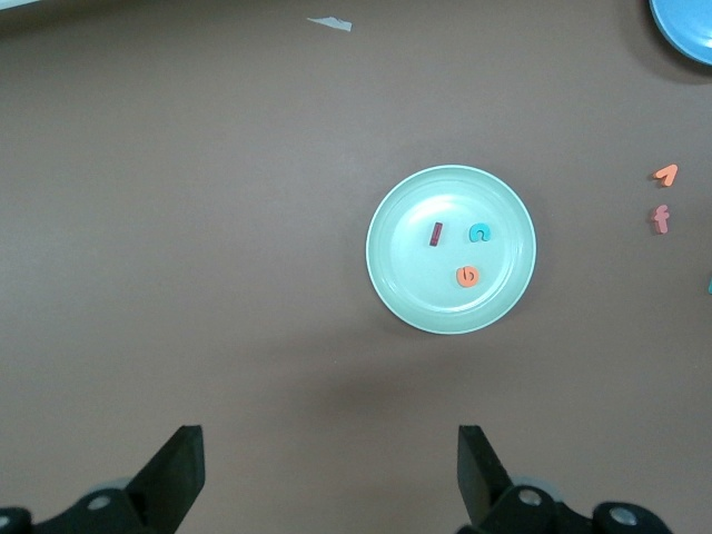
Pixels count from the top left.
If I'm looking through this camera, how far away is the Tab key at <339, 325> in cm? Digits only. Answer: not visible
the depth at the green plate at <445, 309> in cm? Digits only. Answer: 52
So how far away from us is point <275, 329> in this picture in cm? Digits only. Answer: 54
